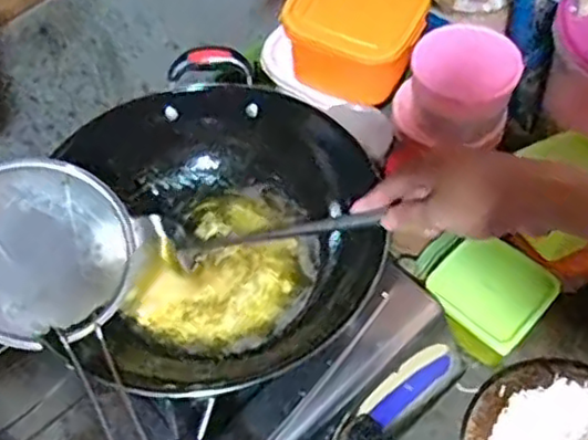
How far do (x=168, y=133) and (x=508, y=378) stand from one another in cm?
41.6

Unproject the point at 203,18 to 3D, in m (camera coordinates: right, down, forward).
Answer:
(-0.109, -0.243, 0.875)

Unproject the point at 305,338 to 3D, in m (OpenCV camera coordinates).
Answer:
(0.009, 0.103, 0.633)

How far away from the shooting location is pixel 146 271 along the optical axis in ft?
2.186

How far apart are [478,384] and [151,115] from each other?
43.5 cm

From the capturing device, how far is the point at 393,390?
68.0cm

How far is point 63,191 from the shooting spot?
58.6 centimetres

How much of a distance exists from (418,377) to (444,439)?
0.090 metres

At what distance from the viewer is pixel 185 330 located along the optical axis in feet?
2.103

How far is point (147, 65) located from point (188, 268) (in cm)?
30.8

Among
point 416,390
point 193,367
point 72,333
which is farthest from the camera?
point 416,390

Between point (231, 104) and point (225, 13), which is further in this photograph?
point (225, 13)

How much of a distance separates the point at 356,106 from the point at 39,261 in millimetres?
419

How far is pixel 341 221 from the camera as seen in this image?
57.5 cm

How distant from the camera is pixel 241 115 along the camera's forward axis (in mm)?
712

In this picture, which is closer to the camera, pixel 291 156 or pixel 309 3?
pixel 291 156

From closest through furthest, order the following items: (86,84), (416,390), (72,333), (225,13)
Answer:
1. (72,333)
2. (416,390)
3. (86,84)
4. (225,13)

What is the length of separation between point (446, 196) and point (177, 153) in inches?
12.34

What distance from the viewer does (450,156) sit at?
499mm

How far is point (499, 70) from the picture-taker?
2.568 ft

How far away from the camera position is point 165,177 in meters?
0.717

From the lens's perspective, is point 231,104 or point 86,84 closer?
point 231,104

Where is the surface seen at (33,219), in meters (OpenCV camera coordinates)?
(-0.206, 0.000, 0.570)
